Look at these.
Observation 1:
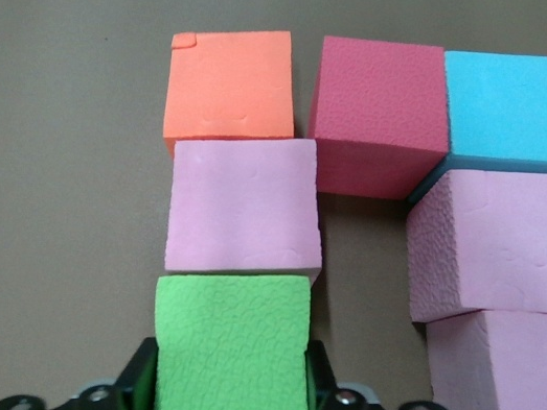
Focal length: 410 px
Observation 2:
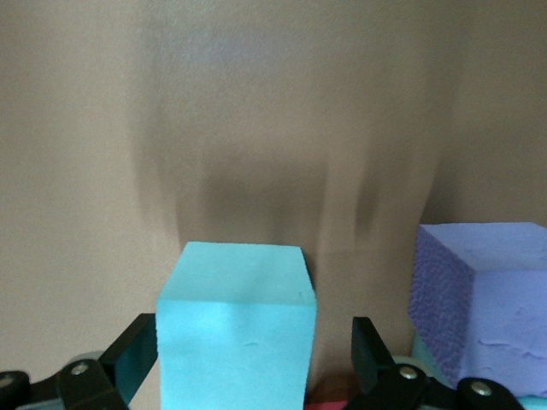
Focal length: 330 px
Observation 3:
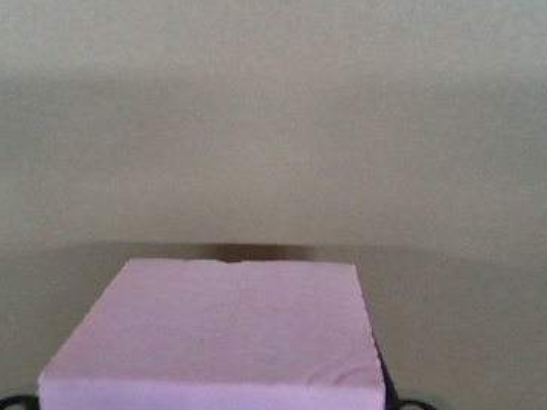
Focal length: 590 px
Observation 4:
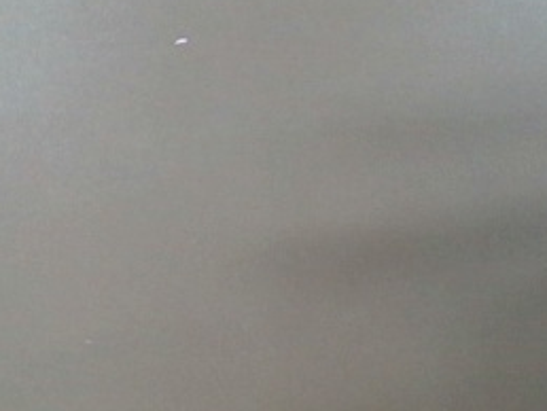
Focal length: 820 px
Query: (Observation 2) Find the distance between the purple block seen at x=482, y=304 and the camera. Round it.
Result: Roughly 0.13 m from the viewpoint.
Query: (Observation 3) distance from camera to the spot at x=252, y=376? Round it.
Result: It's roughly 0.11 m from the lens.
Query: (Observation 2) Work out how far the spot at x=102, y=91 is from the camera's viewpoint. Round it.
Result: I'd estimate 0.15 m.
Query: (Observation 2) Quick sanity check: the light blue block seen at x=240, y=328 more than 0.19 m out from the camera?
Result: No.
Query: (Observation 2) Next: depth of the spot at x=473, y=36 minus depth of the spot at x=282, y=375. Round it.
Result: It's 0.02 m farther away.
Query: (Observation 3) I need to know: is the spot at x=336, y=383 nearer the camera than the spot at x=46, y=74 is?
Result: Yes.
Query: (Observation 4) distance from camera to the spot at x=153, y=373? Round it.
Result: Looks like 0.58 m.
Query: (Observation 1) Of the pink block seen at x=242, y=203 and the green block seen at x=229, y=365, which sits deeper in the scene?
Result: The more distant is the pink block.
